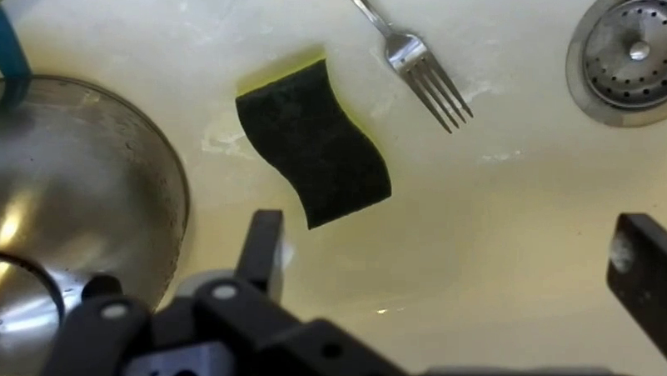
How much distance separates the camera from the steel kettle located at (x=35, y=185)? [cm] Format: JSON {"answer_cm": 34.3}
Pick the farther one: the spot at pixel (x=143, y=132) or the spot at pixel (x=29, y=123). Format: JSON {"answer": "spot at pixel (x=143, y=132)"}
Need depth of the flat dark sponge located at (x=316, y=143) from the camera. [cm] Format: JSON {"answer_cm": 42.9}
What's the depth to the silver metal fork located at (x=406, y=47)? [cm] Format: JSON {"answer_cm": 41.5}
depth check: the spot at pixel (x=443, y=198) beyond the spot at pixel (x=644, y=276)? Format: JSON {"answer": true}
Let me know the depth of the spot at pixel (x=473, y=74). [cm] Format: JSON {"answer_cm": 43.1}
